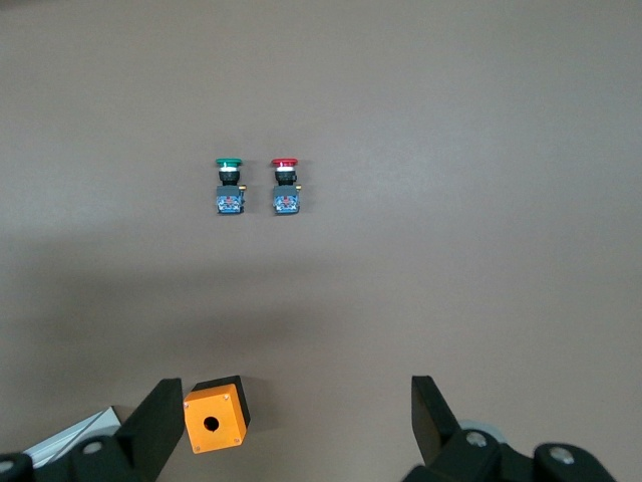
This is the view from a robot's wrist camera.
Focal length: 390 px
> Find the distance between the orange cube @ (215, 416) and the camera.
About 0.542m from the camera.
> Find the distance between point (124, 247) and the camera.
About 0.588m from the camera.
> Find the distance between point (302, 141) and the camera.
About 0.567m from the camera.
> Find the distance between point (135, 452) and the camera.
About 0.113m from the camera.
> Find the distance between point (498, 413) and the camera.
About 0.596m from the camera.
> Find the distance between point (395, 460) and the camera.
About 0.608m from the camera.
